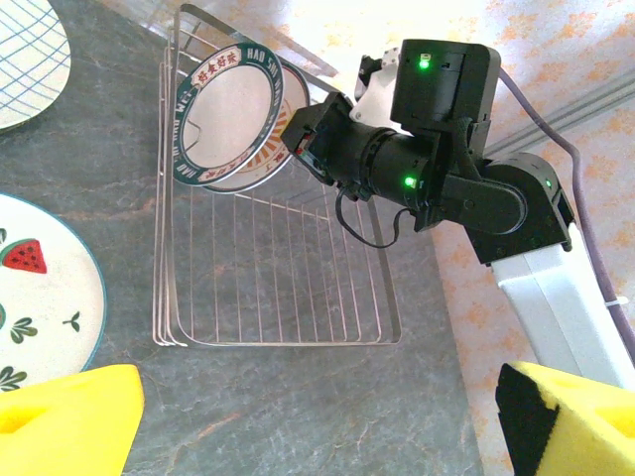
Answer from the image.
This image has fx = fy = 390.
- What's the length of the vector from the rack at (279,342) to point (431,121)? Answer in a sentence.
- Taking depth into account, the rack at (279,342) and point (431,121) are 13.5 inches apart.
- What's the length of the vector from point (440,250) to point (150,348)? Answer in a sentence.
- Taking depth into account, point (440,250) and point (150,348) are 29.2 inches apart.
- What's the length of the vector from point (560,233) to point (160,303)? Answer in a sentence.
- Taking depth into account, point (560,233) and point (160,303) are 13.6 inches apart.
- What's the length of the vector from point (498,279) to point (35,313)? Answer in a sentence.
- Taking depth into account, point (498,279) and point (35,313) are 15.0 inches apart.
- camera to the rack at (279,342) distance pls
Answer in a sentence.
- The distance from the camera to the rack at (279,342) is 20.0 inches.
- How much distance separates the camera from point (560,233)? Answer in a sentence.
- The distance from the camera to point (560,233) is 10.0 inches.
